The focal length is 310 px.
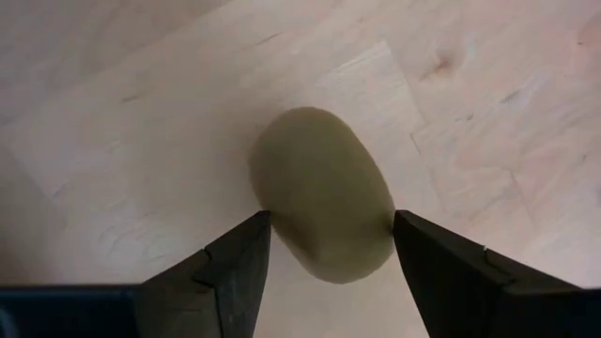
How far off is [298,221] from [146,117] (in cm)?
8.2

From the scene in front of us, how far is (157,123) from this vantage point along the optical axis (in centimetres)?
13.3

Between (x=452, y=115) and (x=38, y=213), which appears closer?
(x=38, y=213)

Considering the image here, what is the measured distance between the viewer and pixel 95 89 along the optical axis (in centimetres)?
12.7

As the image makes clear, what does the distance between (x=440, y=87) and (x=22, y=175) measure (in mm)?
196

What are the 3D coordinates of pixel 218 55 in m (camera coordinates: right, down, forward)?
(-0.037, -0.051, 0.134)

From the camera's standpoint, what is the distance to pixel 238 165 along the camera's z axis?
142 mm

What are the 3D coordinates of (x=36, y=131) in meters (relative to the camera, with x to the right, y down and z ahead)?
(-0.110, -0.016, 0.124)

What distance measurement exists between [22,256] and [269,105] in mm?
126

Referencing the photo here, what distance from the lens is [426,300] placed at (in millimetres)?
83

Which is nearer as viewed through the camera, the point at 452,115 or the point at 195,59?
the point at 195,59

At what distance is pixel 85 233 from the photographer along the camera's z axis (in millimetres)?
133

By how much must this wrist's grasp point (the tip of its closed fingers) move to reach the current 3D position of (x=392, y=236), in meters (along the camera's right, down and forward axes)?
(0.022, 0.005, 0.000)

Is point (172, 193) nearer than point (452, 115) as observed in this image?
Yes

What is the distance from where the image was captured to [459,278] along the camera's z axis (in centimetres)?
6.8

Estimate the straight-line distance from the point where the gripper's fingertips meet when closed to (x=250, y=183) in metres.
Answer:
0.051

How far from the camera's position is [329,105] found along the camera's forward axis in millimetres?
146

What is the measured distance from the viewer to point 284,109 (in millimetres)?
142

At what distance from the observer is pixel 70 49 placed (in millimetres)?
123

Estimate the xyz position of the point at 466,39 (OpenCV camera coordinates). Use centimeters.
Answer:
(8.5, -6.7, 15.5)

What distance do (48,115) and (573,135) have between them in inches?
10.56

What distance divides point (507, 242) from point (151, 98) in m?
0.205

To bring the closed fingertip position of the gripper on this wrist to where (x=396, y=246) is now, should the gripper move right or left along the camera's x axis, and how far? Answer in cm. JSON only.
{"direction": "right", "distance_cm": 2.2}

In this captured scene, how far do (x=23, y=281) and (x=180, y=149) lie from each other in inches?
3.47

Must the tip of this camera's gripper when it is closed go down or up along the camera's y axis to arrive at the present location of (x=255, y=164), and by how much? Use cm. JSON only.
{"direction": "up", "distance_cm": 2.1}
